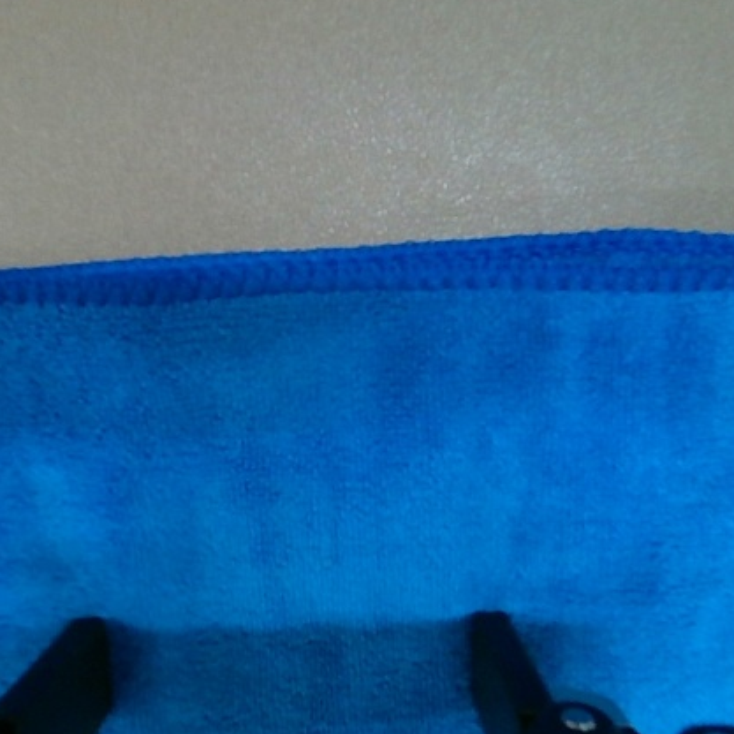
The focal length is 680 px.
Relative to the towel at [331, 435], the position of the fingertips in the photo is lower.
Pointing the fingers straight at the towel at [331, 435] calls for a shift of 1.0 centimeters right and 5.3 centimeters up.
